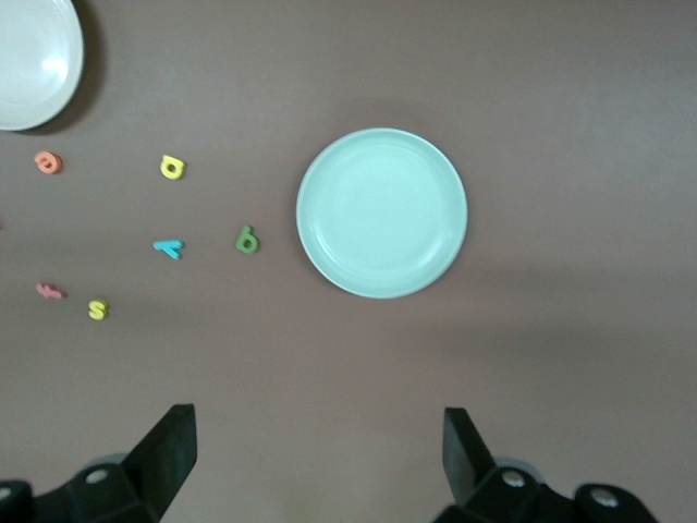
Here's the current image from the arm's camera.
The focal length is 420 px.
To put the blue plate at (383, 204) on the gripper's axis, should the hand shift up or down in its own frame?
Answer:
up
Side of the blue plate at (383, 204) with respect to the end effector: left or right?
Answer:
right
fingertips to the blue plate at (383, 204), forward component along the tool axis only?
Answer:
approximately 14.2 inches
